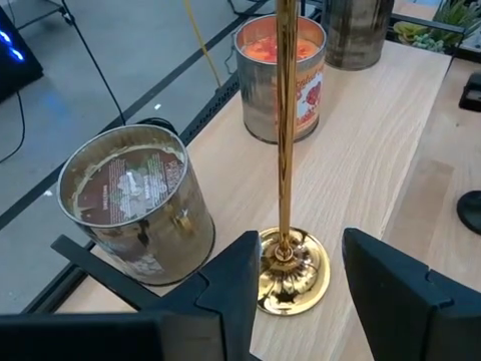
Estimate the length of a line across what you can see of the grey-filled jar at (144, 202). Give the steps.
Physical size ≈ 7.1 cm
Opposite edges: (99, 246), (189, 159)
Apparent size = √((189 - 99)² + (246 - 159)²) = 125 px
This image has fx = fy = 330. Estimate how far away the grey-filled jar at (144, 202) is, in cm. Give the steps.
Depth = focal length · physical size / apparent size = 330 · 7.1 / 125 = 18.7 cm
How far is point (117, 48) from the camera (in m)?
2.270
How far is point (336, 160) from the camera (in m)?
0.296
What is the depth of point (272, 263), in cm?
23.1
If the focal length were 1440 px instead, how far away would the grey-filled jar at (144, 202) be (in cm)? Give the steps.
Depth = focal length · physical size / apparent size = 1440 · 7.1 / 125 = 81.8 cm
